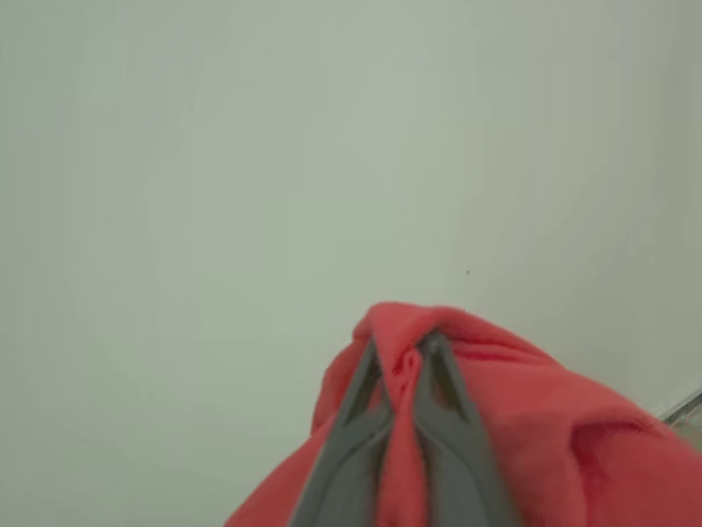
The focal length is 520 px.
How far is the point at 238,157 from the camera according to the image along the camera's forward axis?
46.2 cm

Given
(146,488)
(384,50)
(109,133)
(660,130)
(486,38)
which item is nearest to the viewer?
(109,133)

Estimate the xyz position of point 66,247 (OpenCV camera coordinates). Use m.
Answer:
(-0.207, -0.011, 0.398)

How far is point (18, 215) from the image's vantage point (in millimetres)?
379

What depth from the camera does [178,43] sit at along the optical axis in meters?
0.42

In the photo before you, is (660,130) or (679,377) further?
(679,377)

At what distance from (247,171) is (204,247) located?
7.5 cm

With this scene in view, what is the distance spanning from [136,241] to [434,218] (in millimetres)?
318

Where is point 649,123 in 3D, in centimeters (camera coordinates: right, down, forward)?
(47.1, -22.2, 79.9)

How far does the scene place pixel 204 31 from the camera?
16.99 inches

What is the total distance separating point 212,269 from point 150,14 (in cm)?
19.5

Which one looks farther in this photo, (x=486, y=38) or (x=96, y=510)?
(x=486, y=38)

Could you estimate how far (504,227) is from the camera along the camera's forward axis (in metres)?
0.66

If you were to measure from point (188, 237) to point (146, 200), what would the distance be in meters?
0.04

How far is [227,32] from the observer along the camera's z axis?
44.1cm

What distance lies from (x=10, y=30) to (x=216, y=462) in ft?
1.23

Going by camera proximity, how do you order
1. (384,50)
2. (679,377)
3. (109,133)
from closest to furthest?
(109,133) → (384,50) → (679,377)

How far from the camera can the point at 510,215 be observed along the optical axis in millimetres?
664

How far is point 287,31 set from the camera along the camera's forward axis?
1.535ft

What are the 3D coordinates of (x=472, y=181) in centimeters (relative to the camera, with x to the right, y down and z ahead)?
(14.6, -9.7, 61.9)

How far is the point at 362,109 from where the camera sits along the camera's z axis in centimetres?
52.1

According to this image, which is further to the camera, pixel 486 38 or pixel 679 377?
pixel 679 377

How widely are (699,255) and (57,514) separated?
1129mm
